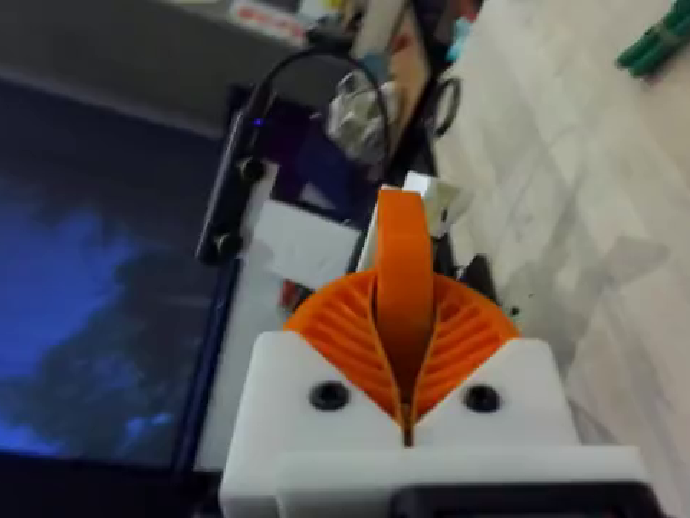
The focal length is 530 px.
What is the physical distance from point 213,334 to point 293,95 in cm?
143.9

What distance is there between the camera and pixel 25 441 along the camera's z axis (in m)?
2.017

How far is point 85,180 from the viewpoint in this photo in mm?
2714

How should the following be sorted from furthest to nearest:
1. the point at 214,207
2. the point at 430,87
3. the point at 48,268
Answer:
the point at 48,268 > the point at 430,87 > the point at 214,207

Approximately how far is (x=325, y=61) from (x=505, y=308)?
8.795ft

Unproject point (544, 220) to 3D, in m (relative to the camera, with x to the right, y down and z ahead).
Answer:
(0.199, -0.038, 0.510)

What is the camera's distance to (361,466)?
4.29 inches

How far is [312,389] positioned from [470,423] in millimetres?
41

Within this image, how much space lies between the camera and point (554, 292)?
46.8 centimetres

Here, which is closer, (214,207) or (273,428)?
(273,428)

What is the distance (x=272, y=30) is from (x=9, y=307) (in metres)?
1.897

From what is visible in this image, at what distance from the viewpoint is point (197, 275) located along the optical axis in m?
2.635

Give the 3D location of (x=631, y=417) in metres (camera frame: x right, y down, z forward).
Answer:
(0.197, 0.110, 0.348)

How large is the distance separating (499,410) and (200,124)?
3.267m

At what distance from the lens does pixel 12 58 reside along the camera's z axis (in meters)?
2.832

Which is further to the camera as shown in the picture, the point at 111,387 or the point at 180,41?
the point at 180,41

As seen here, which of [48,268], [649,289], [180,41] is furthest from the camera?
[180,41]

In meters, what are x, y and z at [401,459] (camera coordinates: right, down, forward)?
(0.012, 0.042, 0.110)

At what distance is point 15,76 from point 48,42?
0.928 feet

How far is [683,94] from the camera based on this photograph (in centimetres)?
37.0

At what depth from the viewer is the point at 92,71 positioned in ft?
9.550

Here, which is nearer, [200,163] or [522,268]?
[522,268]

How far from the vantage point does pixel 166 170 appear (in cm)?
291.9
